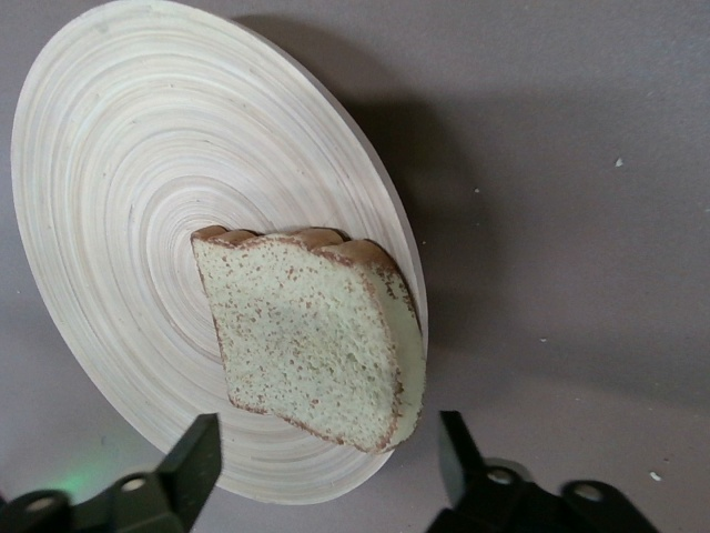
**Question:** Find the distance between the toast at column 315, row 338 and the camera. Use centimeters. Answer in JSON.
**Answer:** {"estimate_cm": 21.0}

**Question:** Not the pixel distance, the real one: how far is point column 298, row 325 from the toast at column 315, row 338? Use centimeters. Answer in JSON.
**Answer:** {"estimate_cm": 1.2}

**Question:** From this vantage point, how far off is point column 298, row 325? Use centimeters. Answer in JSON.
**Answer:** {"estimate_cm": 21.6}

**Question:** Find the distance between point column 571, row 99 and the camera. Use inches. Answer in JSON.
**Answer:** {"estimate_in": 6.8}

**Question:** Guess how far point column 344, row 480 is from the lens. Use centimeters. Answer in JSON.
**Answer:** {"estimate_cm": 24.6}

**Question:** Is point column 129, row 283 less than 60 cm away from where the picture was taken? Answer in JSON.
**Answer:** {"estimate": true}

